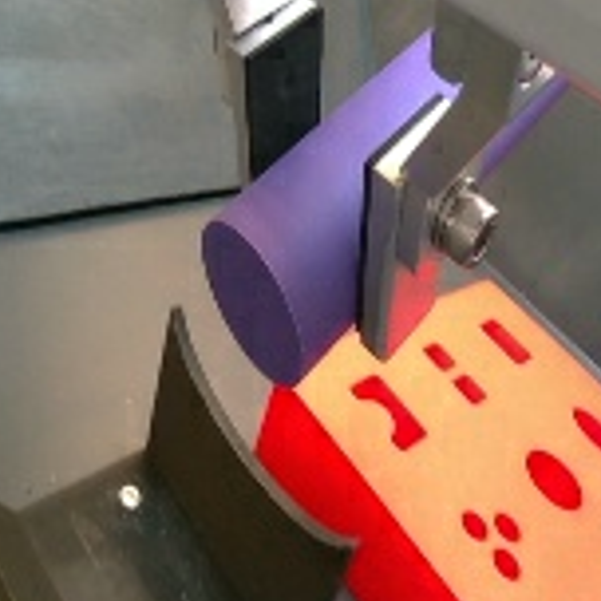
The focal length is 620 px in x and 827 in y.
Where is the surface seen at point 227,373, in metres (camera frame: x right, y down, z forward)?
(-0.046, 0.035, 0.390)

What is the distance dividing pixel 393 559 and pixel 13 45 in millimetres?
351

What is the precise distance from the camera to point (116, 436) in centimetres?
32.7

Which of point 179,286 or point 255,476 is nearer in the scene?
point 255,476

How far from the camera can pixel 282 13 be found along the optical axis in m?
0.134

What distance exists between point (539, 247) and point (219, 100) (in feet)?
1.050

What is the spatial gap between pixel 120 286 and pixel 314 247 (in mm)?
311

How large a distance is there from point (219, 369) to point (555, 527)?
208 millimetres

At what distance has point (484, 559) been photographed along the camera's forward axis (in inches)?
11.22

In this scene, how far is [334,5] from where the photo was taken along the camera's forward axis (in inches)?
26.47

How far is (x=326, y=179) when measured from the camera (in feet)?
0.419

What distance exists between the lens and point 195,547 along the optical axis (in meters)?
0.289

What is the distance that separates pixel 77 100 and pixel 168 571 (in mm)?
281

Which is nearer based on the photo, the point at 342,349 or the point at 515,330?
the point at 342,349

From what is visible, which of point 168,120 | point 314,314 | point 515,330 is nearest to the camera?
point 314,314

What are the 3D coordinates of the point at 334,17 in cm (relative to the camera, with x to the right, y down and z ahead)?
(3.5, -22.2, 66.9)

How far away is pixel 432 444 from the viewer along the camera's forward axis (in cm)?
32.9

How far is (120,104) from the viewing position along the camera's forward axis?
18.63 inches

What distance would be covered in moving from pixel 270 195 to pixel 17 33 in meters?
0.373

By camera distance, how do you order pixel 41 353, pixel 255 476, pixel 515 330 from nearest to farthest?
pixel 255 476 < pixel 41 353 < pixel 515 330

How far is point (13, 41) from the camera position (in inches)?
16.74

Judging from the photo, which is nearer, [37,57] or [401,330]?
[401,330]

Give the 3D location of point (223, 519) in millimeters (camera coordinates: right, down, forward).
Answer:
(-36, 77, 281)
